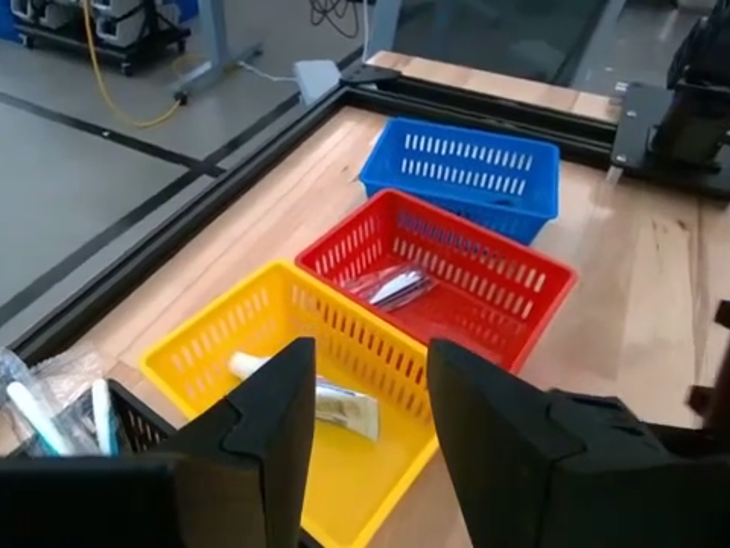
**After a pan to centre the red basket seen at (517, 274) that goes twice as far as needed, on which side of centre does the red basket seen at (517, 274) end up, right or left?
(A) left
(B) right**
(A)

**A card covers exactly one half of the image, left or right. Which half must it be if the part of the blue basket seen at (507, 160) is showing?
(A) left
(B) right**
(A)

